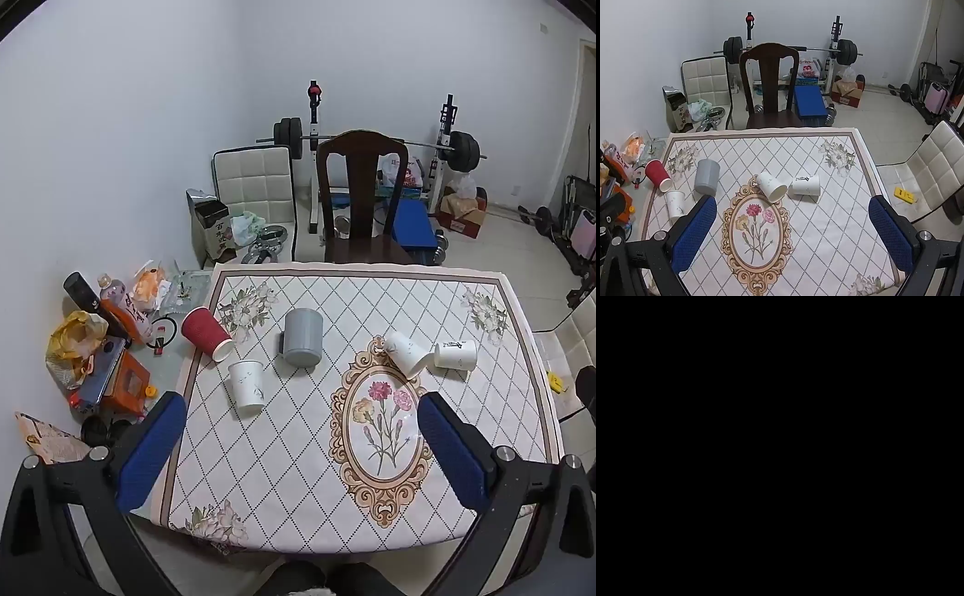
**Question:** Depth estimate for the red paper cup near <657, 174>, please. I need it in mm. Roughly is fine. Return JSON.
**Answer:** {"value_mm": 554}

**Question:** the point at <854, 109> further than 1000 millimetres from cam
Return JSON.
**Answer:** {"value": true}

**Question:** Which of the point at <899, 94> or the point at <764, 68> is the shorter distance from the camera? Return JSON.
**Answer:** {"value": "point at <764, 68>"}

